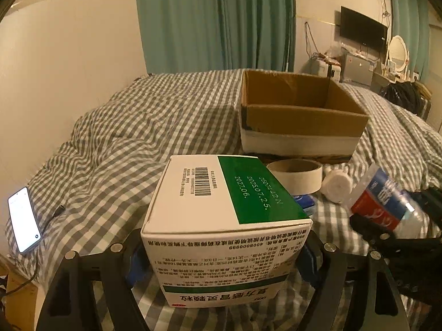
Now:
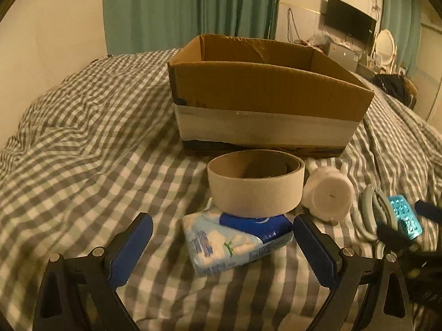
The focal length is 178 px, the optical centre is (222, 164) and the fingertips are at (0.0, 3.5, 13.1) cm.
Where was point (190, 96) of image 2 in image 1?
[254, 125]
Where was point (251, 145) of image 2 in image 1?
[289, 155]
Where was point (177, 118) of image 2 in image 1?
[242, 138]
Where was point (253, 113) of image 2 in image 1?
[292, 136]
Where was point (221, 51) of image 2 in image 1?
[261, 83]
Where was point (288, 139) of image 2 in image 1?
[313, 151]
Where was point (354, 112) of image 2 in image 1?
[357, 132]
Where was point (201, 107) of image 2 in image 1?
[260, 131]
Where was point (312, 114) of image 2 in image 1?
[329, 135]
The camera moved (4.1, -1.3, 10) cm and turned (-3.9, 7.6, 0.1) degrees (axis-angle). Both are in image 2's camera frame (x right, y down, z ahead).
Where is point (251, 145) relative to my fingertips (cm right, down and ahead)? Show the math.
Match in image 1: (289, 155)
Lens distortion: too large to triangulate
Estimated depth ≈ 18.7 cm
Right of the camera = (x − centre x) × depth ÷ focal length = (251 − 222) × 18.7 ÷ 178 = 3.0 cm
Down from the camera = (y − centre y) × depth ÷ focal length = (145 − 164) × 18.7 ÷ 178 = -2.0 cm
From the fingertips = (right, down, depth) − fingertips = (3.0, -2.0, 18.7) − (0.0, 3.5, 13.1) = (3.0, -5.5, 5.6) cm
Between the fingers? no
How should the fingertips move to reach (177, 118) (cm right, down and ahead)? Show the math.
Match in image 1: (242, 138)
Lens distortion: too large to triangulate
Estimated depth ≈ 16.7 cm
Right of the camera ≈ -4.5 cm
Down from the camera ≈ -4.6 cm
From the fingertips = (right, down, depth) − fingertips = (-4.5, -4.6, 16.7) − (0.0, 3.5, 13.1) = (-4.5, -8.1, 3.6) cm
Between the fingers? no
